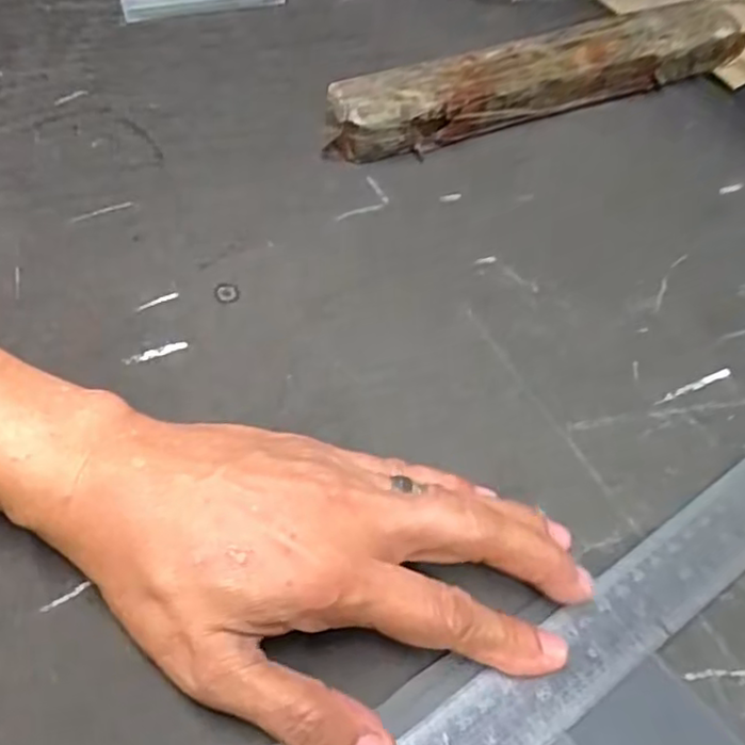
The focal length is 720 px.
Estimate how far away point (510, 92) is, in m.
0.411
